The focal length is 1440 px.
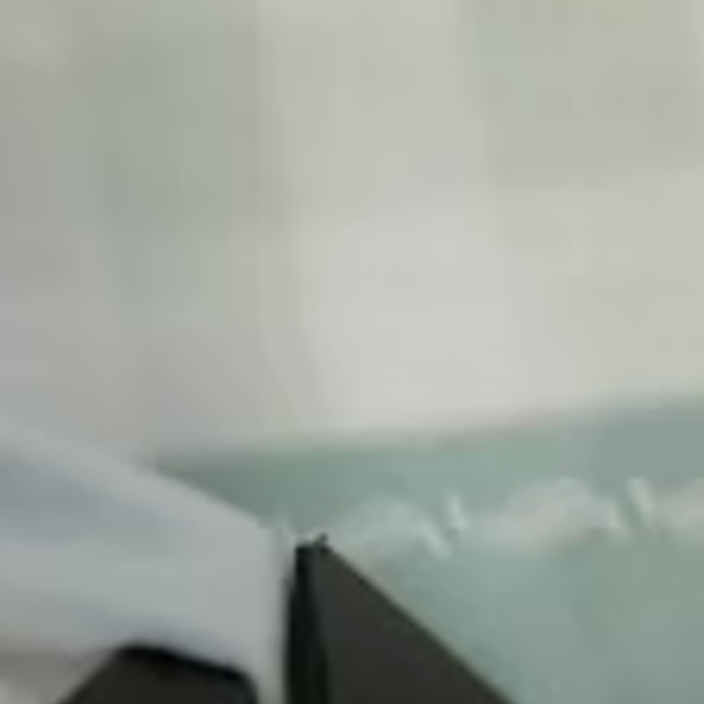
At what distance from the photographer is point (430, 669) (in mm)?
152

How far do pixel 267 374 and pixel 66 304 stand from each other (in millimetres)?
47

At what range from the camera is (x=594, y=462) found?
28.5 cm

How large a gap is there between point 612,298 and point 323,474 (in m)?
0.069

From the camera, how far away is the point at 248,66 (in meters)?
0.289

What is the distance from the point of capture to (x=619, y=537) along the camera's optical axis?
0.286 m

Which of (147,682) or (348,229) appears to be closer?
(147,682)

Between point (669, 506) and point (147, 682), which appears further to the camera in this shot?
point (669, 506)

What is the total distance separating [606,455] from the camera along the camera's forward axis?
11.20 inches

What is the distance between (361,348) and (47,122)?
0.082 meters

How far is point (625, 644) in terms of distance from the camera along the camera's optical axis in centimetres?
28.8

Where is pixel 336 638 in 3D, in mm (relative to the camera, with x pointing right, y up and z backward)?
(-2, -32, -162)

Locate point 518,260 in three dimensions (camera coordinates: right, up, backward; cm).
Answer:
(3.2, 1.8, -28.2)

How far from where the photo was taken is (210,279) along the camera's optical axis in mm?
298

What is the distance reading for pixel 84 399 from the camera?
12.16 inches

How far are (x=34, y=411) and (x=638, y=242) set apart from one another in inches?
5.22

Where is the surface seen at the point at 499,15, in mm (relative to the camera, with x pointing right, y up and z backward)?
(28, 65, -278)

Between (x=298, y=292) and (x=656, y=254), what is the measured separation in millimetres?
71

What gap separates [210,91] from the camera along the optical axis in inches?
11.48
